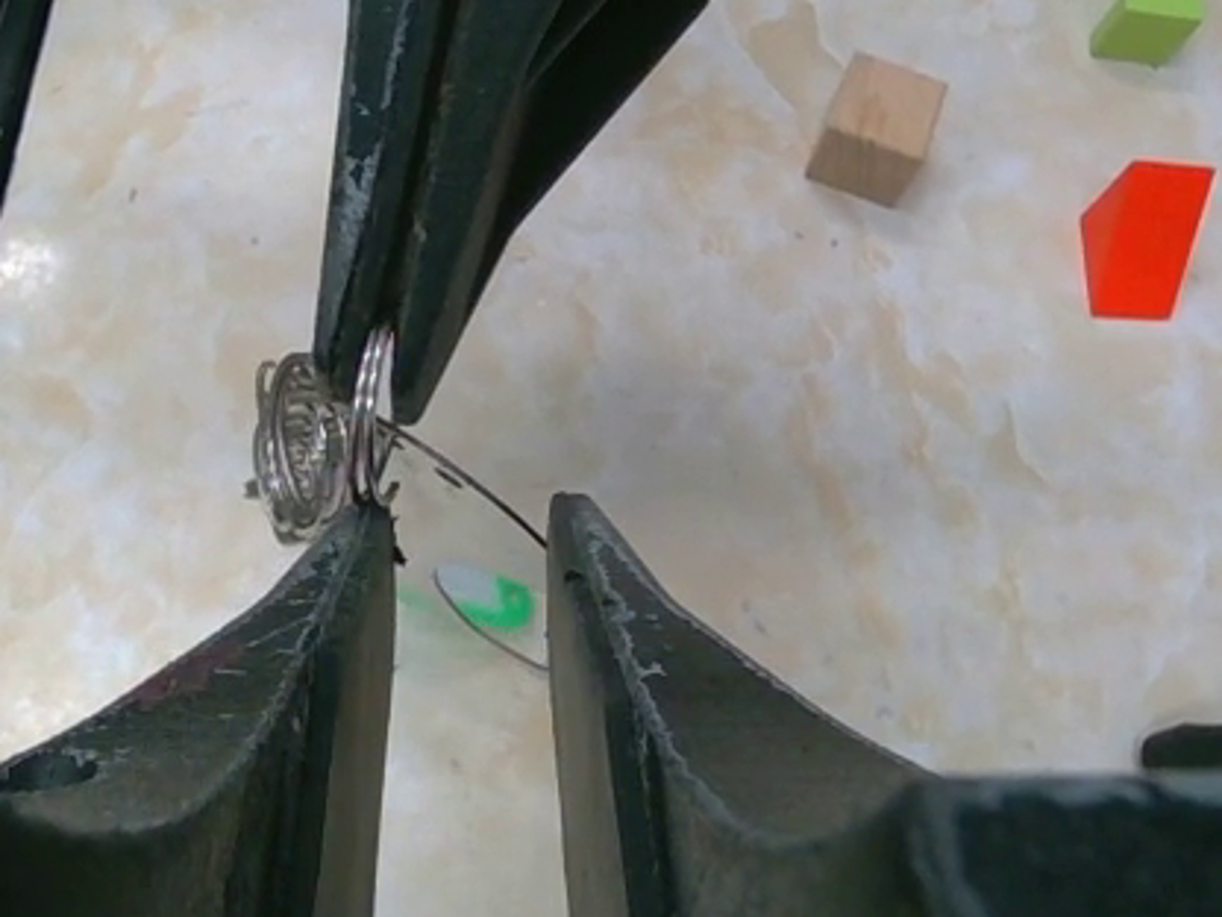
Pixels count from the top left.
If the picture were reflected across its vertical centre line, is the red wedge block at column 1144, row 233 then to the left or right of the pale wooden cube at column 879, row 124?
Left
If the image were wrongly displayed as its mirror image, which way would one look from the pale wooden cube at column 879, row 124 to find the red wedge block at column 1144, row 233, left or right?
Left
